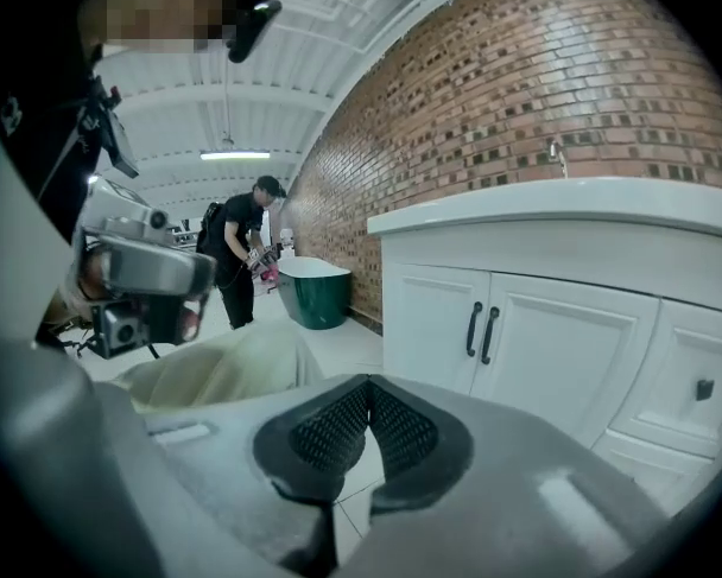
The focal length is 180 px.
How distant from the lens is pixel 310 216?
2.751 m

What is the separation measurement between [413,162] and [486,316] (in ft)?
3.362

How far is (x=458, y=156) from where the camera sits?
2.215 ft

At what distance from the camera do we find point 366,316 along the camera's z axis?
1637 millimetres

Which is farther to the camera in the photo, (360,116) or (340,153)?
(340,153)

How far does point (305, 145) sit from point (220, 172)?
2435 mm

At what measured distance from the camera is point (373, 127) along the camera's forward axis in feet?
3.778

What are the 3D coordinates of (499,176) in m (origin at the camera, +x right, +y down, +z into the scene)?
(0.574, -0.470, 0.550)

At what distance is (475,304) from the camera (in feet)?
1.071

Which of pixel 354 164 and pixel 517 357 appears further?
pixel 354 164

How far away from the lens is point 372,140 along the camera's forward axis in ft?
3.917

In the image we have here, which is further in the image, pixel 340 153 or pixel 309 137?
pixel 309 137

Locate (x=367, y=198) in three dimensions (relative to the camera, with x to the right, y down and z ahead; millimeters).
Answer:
(50, -743, 1373)

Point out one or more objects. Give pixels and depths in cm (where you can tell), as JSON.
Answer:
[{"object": "green tub", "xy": [310, 290], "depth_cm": 157.4}, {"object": "person", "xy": [244, 248]}]

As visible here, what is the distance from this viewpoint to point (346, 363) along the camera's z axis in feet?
3.789

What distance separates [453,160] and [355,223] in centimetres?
101.3

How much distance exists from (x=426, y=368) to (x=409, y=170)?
1086mm

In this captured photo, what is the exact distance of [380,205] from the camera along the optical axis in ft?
4.098
